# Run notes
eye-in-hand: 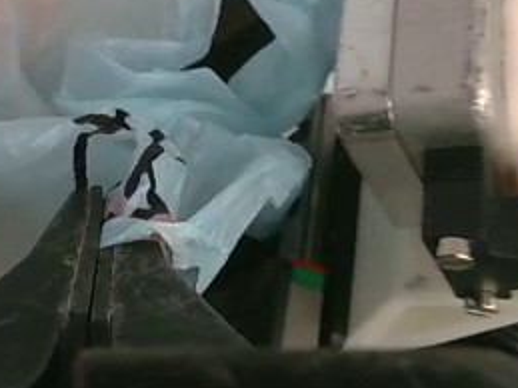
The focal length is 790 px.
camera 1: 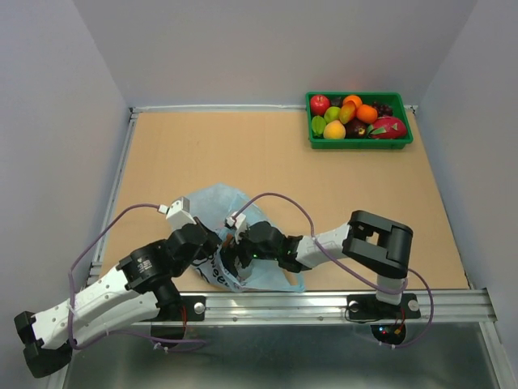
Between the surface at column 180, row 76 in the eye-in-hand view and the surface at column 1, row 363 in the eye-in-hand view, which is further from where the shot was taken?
The surface at column 180, row 76 in the eye-in-hand view.
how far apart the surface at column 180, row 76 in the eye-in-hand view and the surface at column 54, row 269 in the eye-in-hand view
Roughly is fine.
4 in.
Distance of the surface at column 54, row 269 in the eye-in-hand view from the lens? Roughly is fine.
4 in.
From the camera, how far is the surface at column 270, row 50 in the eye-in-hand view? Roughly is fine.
8 in.
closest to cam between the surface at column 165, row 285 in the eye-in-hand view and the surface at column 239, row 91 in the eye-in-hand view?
The surface at column 165, row 285 in the eye-in-hand view.
